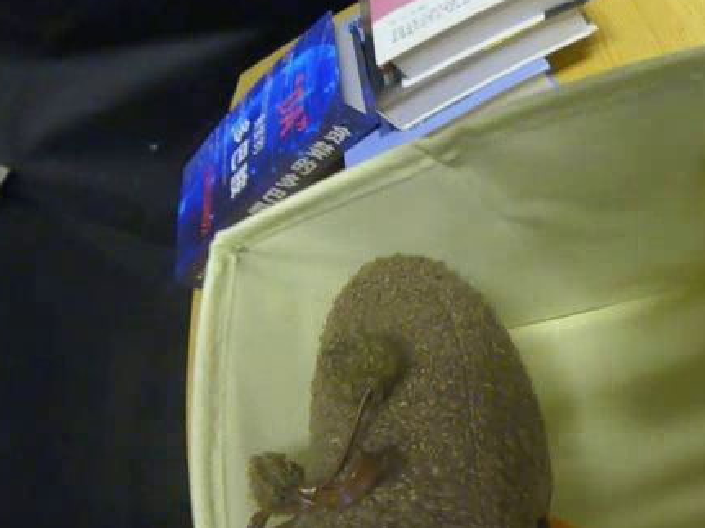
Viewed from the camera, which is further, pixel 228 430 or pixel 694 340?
pixel 694 340

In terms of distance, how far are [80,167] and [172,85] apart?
10.09 inches

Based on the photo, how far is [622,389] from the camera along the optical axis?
23.6 centimetres

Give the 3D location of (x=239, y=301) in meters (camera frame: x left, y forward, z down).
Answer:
(0.044, 0.202, 0.015)

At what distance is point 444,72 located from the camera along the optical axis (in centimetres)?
32.2

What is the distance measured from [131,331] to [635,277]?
0.80 m

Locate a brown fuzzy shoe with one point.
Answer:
[417, 437]

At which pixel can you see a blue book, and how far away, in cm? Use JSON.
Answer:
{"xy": [270, 143], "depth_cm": 44.8}

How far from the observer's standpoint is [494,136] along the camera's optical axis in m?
0.16

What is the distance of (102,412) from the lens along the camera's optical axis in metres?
0.75

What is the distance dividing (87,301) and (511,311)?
30.13 inches

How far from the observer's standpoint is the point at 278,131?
0.44 metres

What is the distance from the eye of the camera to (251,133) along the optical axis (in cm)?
49.2

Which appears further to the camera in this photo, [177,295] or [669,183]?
[177,295]

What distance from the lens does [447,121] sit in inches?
13.35

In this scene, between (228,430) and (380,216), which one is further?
(380,216)

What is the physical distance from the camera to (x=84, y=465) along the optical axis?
2.259 ft

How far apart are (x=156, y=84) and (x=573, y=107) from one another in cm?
77.9

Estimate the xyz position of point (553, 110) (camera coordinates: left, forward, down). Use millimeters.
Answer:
(-56, 144, -53)
